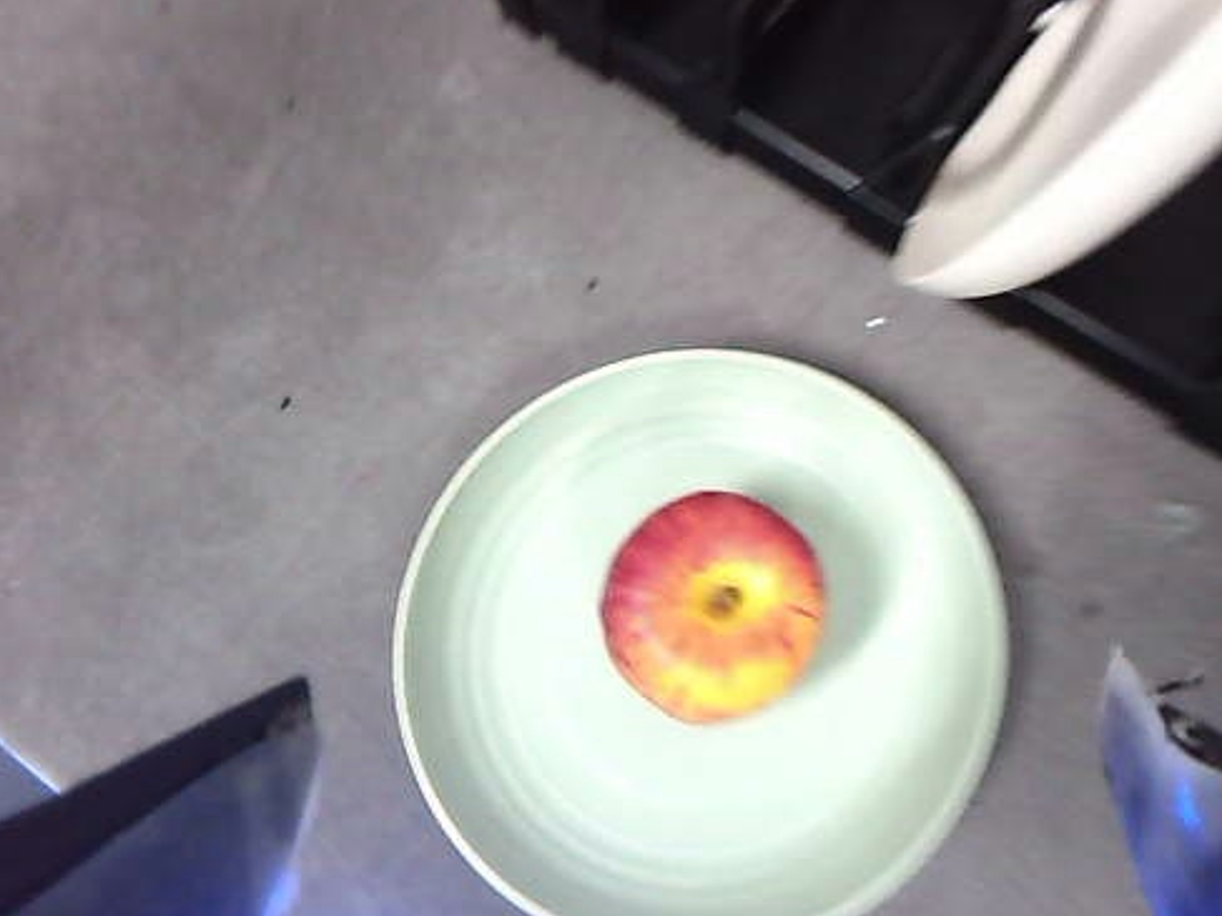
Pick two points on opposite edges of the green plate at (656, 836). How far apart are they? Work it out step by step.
Real size ≈ 19.9 cm
Opposite edges: (395, 656), (1004, 656)
Size in pixels = 1004 − 395 = 609 px
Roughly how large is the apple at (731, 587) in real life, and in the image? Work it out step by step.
Real size ≈ 6.6 cm
Opposite edges: (633, 686), (791, 528)
Size in pixels = √((791 − 633)² + (686 − 528)²) = 223 px
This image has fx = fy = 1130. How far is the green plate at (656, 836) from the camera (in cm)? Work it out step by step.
Depth = focal length × real size ÷ size in pixels = 1130 × 19.9 ÷ 609 = 36.9 cm
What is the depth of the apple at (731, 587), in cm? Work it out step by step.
Depth = focal length × real size ÷ size in pixels = 1130 × 6.6 ÷ 223 = 33.4 cm
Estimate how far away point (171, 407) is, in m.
0.42
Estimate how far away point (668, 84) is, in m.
0.42
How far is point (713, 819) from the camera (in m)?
0.38
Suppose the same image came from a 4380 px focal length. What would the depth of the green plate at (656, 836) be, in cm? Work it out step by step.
Depth = focal length × real size ÷ size in pixels = 4380 × 19.9 ÷ 609 = 143.1 cm
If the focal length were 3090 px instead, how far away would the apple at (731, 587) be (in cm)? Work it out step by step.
Depth = focal length × real size ÷ size in pixels = 3090 × 6.6 ÷ 223 = 91.5 cm
